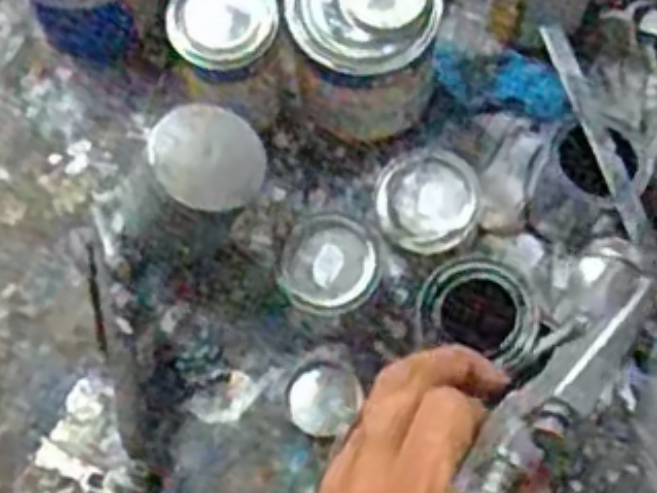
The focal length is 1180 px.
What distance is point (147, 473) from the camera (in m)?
0.816

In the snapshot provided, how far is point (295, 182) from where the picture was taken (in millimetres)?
884

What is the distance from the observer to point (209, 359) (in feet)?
2.757

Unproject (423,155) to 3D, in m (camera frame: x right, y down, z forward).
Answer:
(0.065, -0.062, 0.810)

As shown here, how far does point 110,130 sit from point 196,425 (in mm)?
237

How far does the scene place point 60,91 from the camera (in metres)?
0.910

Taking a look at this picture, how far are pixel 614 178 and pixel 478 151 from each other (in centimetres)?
11.5

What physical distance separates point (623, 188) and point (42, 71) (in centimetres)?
44.8

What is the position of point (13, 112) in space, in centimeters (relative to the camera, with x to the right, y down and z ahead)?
(-24.1, -10.2, 90.7)

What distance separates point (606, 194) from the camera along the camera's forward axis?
0.804 meters

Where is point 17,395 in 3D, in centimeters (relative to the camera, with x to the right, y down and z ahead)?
(-22.1, 10.6, 84.1)

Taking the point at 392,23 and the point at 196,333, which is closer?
the point at 392,23

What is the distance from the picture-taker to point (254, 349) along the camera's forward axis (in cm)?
84.8

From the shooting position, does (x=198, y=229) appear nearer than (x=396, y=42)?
No

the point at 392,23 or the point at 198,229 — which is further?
the point at 198,229

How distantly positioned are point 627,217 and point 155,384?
0.348m

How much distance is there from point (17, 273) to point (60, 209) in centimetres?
5.7

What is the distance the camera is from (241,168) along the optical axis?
758 millimetres

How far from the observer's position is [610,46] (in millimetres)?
895

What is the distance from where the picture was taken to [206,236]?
86.8cm

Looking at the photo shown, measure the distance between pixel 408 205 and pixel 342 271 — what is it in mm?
66
